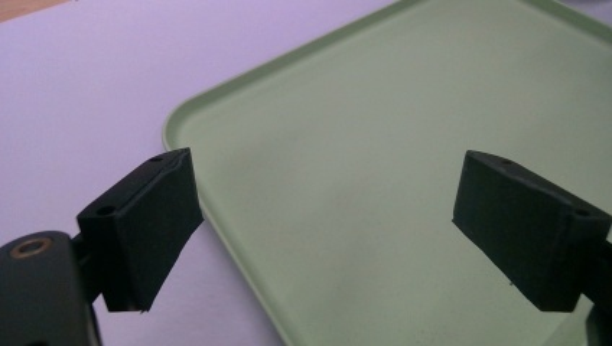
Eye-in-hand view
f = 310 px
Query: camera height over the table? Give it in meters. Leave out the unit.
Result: 0.185
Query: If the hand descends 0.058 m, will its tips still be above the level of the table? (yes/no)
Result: yes
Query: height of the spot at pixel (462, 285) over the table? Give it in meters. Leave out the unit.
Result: 0.000
